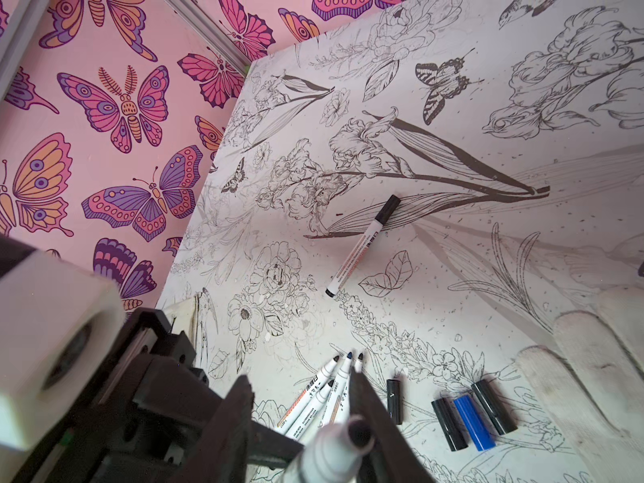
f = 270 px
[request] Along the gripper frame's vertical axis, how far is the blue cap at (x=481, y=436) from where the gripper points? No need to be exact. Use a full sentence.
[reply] The up/down offset of the blue cap at (x=481, y=436) from the tool axis, in the gripper frame, is 134 mm down.
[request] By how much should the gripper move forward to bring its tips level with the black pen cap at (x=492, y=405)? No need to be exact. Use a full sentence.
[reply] The black pen cap at (x=492, y=405) lies ahead of the gripper tips, along the gripper axis, by 73 mm.
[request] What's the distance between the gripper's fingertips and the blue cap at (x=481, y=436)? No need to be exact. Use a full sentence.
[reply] The gap between the jaw tips and the blue cap at (x=481, y=436) is about 203 mm.
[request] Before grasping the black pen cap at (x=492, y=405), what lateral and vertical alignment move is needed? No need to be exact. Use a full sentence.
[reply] Lining the jaws up with the black pen cap at (x=492, y=405) requires a translation of 149 mm to the right and 115 mm down.
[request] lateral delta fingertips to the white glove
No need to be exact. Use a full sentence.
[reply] Measured left/right from the fingertips, the white glove sits 200 mm to the right.
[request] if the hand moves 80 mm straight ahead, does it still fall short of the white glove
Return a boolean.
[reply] False
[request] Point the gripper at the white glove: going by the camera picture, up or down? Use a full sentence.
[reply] Judging by the wrist camera, the tool tip reaches alignment with the white glove by moving down.
